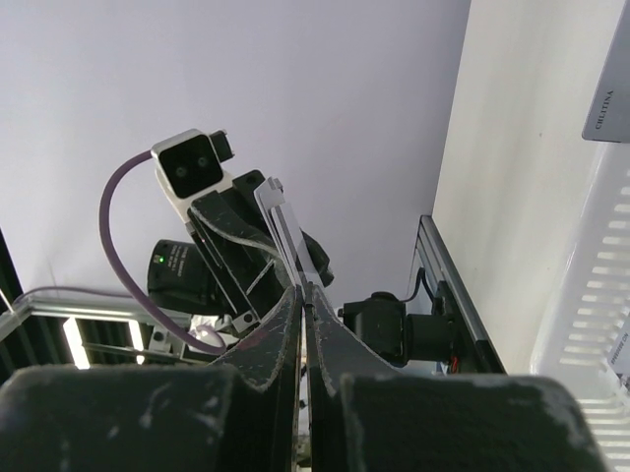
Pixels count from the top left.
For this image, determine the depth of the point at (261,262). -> Around 10.0 inches.
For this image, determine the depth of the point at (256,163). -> Around 29.6 inches.
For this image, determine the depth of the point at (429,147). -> Around 28.2 inches.
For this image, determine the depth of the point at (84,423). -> Around 1.2 inches.
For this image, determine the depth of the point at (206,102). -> Around 27.6 inches.
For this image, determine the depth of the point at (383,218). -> Around 31.2 inches.
